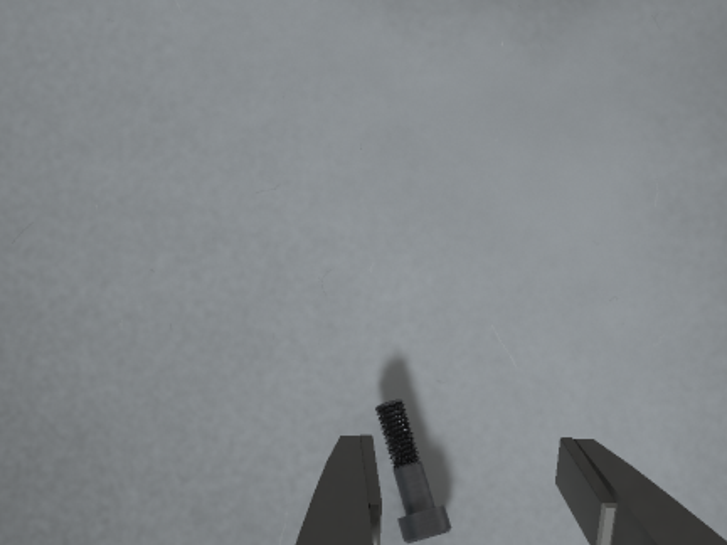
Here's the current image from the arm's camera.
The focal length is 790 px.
The distance separating the surface at 332,81 and the bolt @ 411,476 is roughly 154 mm.
The distance separating the surface at 254,455 and the surface at 643,283 is roughly 154 mm.
The distance separating the surface at 549,312 and the surface at 515,470 is roughly 58 mm.
The distance separating the surface at 307,126 and the surface at 475,515 is roughly 152 mm.
